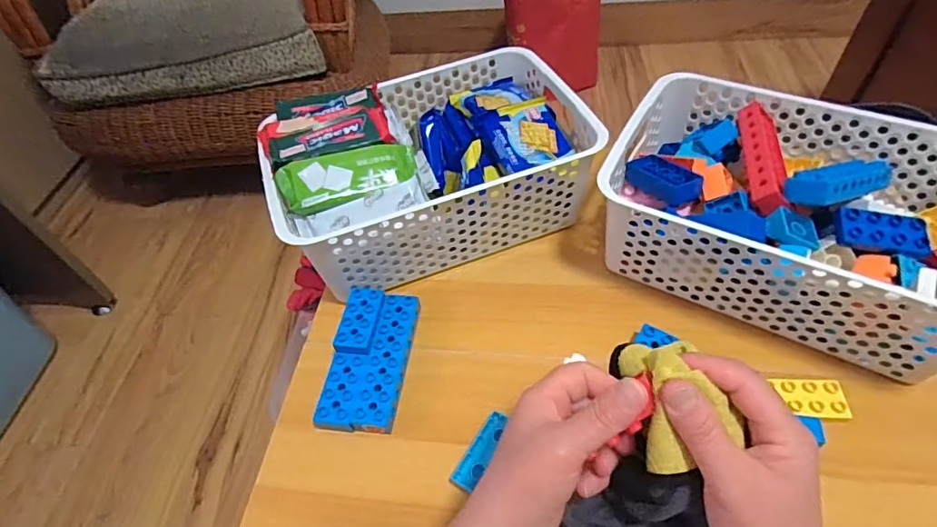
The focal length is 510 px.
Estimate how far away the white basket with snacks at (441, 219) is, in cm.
53.2
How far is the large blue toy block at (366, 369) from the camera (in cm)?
45.0
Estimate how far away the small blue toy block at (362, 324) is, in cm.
47.1
